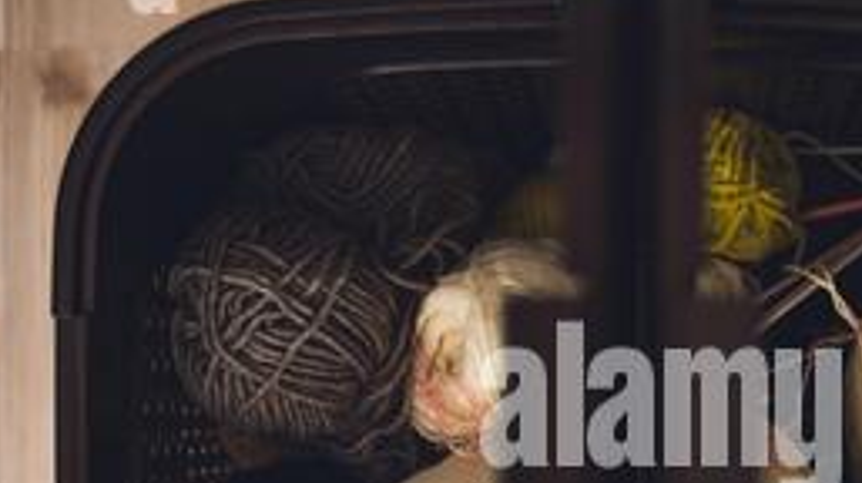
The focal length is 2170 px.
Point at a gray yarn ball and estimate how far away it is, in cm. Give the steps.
Location: (290, 330)
Edges: (186, 243), (397, 420)
Size in the image = √((397 − 186)² + (420 − 243)²) = 275 px
Physical size ≈ 10.0 cm
Depth = focal length × physical size / size in the image = 2170 × 10.0 / 275 = 78.9 cm
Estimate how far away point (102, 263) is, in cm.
74.9
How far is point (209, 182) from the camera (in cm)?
81.1
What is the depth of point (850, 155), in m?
0.83
